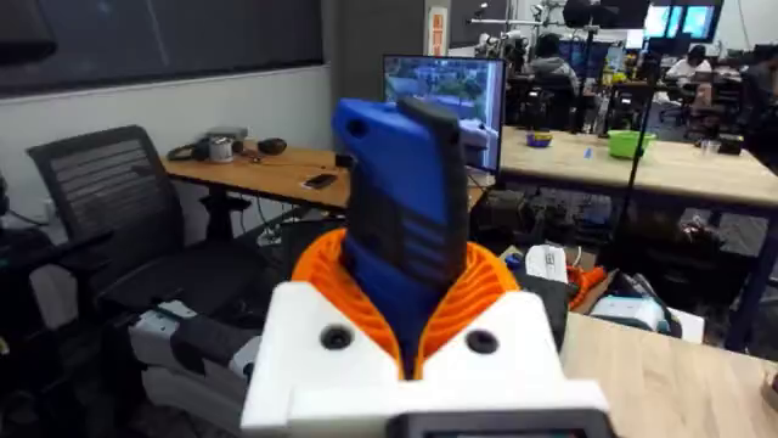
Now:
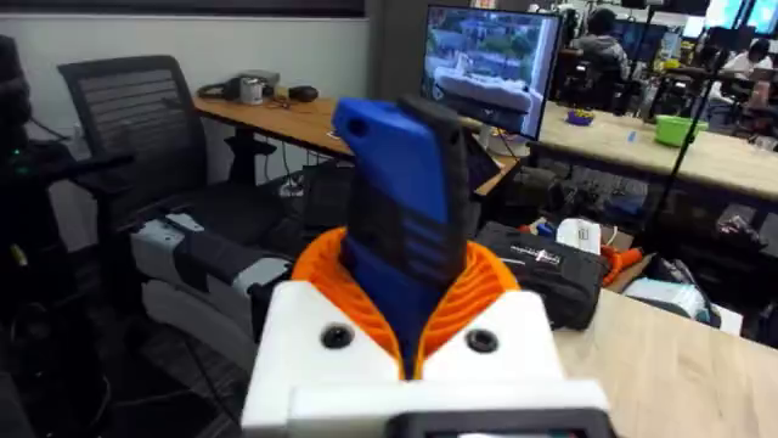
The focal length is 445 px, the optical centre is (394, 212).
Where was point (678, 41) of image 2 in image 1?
[622, 55]
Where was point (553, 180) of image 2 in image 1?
[522, 200]
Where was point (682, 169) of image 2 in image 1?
[637, 180]
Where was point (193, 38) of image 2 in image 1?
[159, 104]
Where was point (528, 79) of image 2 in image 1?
[482, 118]
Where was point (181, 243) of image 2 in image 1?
[177, 331]
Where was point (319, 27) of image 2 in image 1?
[281, 79]
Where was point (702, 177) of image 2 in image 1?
[657, 184]
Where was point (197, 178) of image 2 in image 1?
[174, 241]
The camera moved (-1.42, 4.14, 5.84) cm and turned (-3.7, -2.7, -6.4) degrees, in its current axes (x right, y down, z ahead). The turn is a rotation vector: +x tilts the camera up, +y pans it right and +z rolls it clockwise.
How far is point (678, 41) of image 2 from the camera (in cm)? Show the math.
In image 1: (622, 55)
Lens distortion: small
With the camera's turn undone = (622, 55) rotated by (3.7, 2.7, 6.4) degrees = (674, 46)
Disparity in y = 46 − 41 = 5 px, too small to triangulate
Depth ≈ 495.4 cm
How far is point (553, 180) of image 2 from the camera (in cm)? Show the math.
In image 1: (522, 200)
Lens distortion: small
With the camera's turn undone = (522, 200) rotated by (3.7, 2.7, 6.4) degrees = (548, 187)
Disparity in y = 187 − 180 = 7 px, too small to triangulate
Depth ≈ 278.9 cm
